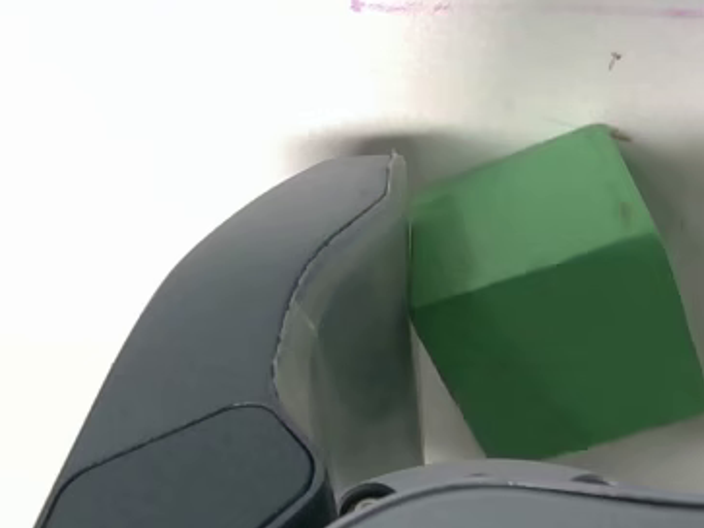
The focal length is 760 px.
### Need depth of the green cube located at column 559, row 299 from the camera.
Approx. 118 millimetres.

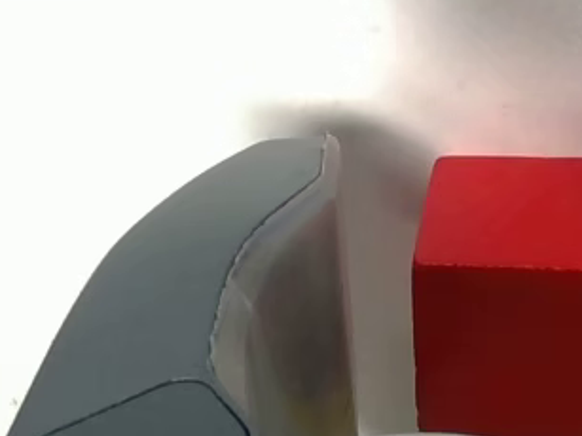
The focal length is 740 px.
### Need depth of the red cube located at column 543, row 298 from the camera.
Approx. 118 millimetres.

